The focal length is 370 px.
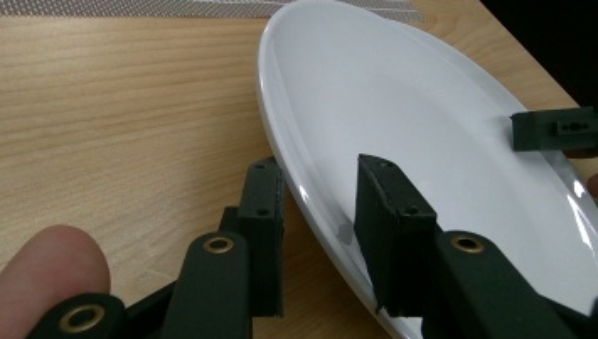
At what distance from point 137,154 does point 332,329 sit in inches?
3.77

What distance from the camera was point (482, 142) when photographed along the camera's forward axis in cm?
21.5

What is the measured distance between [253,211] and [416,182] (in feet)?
0.414

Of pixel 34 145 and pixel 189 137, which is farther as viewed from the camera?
pixel 189 137

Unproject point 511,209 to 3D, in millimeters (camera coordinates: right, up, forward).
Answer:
(113, -22, 198)

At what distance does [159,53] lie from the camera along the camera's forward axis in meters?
0.162

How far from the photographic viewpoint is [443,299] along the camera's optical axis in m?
0.066

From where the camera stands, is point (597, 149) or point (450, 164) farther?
point (597, 149)

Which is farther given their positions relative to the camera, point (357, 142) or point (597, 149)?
point (597, 149)

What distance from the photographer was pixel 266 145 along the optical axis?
0.543ft

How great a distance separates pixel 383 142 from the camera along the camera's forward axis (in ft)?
0.591

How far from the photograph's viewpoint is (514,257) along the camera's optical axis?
7.13 inches

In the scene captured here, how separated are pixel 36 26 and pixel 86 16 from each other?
0.021 metres

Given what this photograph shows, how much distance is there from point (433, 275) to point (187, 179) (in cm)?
9.7

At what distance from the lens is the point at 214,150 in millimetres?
149

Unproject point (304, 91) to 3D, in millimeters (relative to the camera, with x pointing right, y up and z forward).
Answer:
(2, 32, 151)

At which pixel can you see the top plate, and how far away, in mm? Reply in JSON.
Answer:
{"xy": [403, 108], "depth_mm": 197}

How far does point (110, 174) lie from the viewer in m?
0.123
